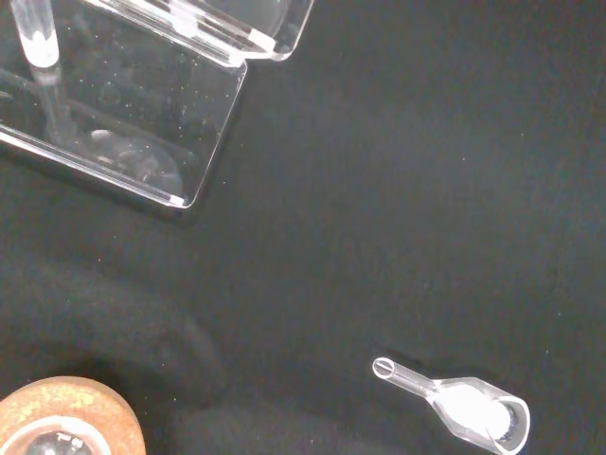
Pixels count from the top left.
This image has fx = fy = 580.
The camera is three hundred eighteen millimetres above the table.
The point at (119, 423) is twenty-six millimetres above the table.
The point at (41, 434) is thirty millimetres above the table.
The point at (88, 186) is zero millimetres above the table.
